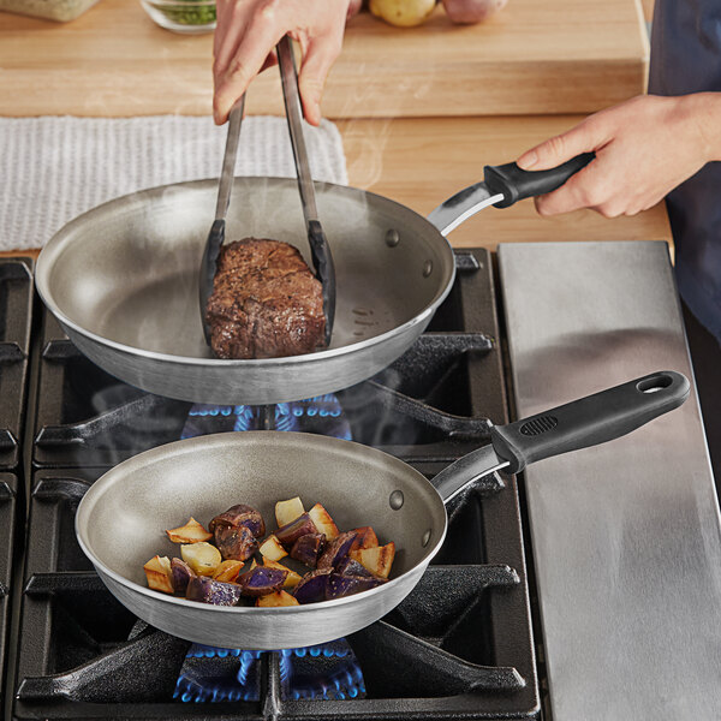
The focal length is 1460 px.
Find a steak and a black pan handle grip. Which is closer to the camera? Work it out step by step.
Steak: at (264, 302), depth ≈ 90.3 cm
Black pan handle grip: at (589, 418), depth ≈ 80.6 cm
Depths: 80.6 < 90.3
Closer to the camera: black pan handle grip
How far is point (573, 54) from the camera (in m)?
1.201
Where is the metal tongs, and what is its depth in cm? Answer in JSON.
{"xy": [303, 189], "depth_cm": 92.5}
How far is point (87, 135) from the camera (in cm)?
120.3
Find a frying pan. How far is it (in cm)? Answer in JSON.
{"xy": [326, 482], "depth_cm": 83.2}
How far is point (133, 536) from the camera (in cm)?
81.2
